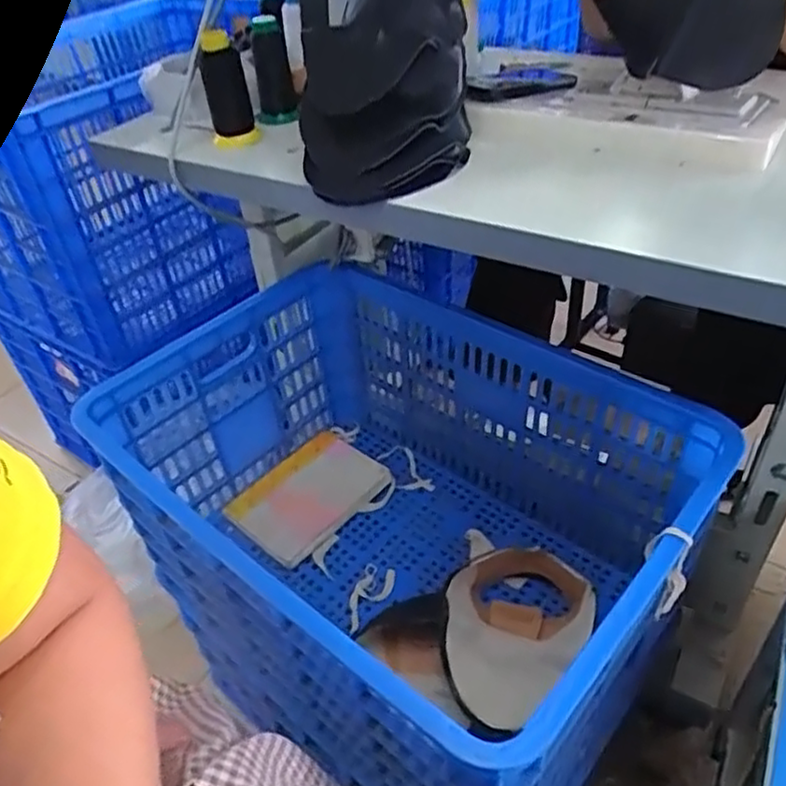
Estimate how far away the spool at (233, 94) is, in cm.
85.9
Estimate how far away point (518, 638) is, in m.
0.754
